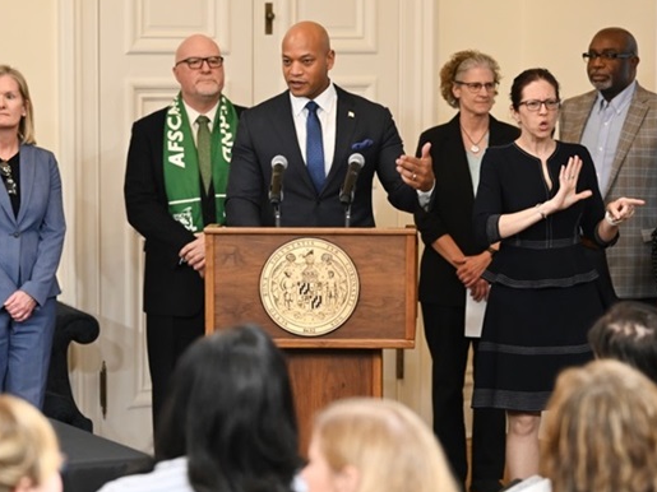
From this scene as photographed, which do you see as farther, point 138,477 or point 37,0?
point 37,0

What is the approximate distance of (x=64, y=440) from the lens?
4.66 m

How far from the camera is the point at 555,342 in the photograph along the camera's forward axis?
497cm

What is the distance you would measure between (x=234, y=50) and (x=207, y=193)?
1.29 meters

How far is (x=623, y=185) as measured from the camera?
18.9 ft

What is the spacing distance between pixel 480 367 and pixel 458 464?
1.04m

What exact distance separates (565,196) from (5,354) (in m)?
2.14

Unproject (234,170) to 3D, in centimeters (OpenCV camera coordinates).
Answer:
(-32, -26, 510)

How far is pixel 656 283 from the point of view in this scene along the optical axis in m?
5.76

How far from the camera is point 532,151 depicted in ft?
16.5

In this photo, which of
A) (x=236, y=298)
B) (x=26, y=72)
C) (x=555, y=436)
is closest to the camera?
(x=555, y=436)

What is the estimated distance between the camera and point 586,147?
562 centimetres

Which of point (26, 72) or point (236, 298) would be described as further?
point (26, 72)

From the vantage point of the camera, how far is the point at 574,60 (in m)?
7.08

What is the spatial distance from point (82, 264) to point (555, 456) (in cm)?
461

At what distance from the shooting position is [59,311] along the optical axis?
6.15 meters

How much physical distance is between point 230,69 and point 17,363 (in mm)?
1957

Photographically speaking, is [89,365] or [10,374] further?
[89,365]

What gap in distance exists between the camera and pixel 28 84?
6.56m

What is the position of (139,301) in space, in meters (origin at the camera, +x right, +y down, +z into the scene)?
(-0.85, 0.25, 6.78)

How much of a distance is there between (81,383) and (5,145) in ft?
5.00

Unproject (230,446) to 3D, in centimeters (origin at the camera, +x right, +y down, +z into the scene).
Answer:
(-16, 33, 248)

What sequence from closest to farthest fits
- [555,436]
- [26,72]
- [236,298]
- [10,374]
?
[555,436] → [236,298] → [10,374] → [26,72]
